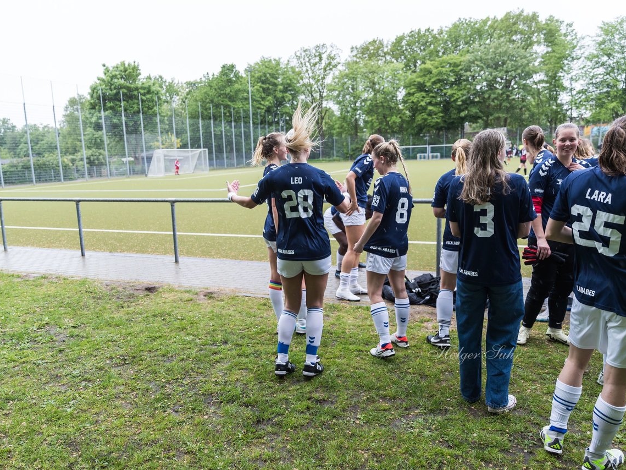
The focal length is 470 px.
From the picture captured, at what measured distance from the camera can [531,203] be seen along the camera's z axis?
3.07 meters

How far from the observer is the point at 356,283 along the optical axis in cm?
621

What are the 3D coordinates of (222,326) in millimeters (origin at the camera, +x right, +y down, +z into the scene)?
(-955, 969, 4940)

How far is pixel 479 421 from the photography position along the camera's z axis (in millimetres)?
3161

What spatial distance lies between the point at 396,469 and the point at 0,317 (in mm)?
4807

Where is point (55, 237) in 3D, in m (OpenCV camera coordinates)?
(-6.12, 0.06, 10.94)

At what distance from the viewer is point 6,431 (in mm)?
3068

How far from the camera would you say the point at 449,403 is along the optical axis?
3.41 m

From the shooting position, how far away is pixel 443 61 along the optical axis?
61679 mm

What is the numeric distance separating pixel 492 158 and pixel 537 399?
1.79m

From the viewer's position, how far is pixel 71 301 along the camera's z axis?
5.86 metres

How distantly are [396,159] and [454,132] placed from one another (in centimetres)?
6202

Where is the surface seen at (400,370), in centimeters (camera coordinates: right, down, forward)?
(73, 113, 394)

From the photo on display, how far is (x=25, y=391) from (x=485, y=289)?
354 centimetres

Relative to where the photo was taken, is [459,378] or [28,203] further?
[28,203]

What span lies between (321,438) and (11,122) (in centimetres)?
3744

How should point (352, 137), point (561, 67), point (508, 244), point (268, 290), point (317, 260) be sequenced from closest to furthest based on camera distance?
1. point (508, 244)
2. point (317, 260)
3. point (268, 290)
4. point (561, 67)
5. point (352, 137)

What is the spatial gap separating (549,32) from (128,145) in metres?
55.4

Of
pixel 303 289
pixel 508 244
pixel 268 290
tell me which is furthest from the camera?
pixel 268 290

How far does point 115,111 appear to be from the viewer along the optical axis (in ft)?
148

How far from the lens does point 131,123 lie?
41926 millimetres

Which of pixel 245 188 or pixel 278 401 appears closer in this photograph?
pixel 278 401

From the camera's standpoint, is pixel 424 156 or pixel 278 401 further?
pixel 424 156
